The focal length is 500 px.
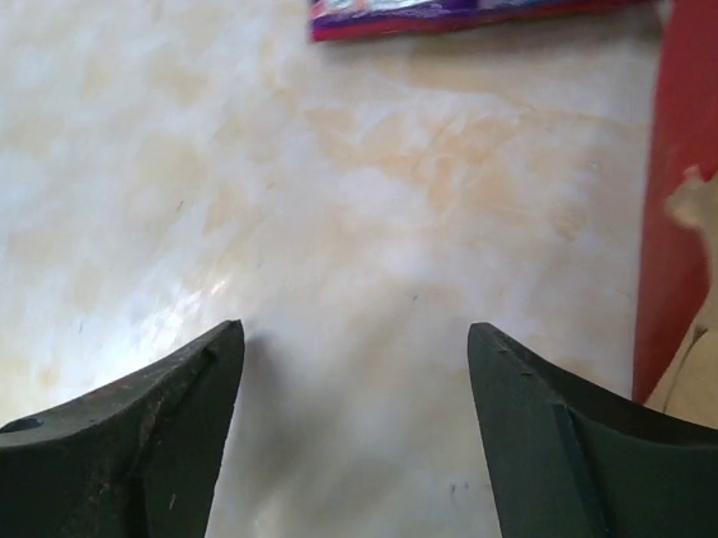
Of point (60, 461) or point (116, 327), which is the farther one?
point (116, 327)

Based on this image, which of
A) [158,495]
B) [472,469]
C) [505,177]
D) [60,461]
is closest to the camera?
[60,461]

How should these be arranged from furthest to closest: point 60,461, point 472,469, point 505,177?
point 505,177 → point 472,469 → point 60,461

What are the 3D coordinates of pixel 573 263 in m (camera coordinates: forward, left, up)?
(0.163, -0.071, 0.002)

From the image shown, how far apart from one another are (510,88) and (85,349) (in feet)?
0.566

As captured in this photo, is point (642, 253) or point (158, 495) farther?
point (642, 253)

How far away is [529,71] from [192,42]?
13.0 centimetres

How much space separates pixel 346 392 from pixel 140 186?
10.1cm

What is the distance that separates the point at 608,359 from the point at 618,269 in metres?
0.031

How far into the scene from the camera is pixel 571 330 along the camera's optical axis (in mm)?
156

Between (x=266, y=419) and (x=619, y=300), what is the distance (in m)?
0.118

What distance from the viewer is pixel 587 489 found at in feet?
0.237

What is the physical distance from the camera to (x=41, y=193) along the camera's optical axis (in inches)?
6.86

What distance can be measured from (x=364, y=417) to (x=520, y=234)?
0.079 meters

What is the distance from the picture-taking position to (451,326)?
157 millimetres

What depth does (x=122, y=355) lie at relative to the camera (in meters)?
0.156

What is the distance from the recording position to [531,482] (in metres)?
0.096

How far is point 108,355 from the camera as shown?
15.6 cm

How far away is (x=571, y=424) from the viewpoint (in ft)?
0.259

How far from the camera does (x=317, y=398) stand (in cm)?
15.1

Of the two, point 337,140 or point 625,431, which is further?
point 337,140

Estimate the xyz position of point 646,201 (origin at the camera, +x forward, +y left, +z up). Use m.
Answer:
(0.167, -0.098, 0.023)

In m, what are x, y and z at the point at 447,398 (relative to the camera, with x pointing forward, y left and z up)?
(0.151, -0.027, -0.039)
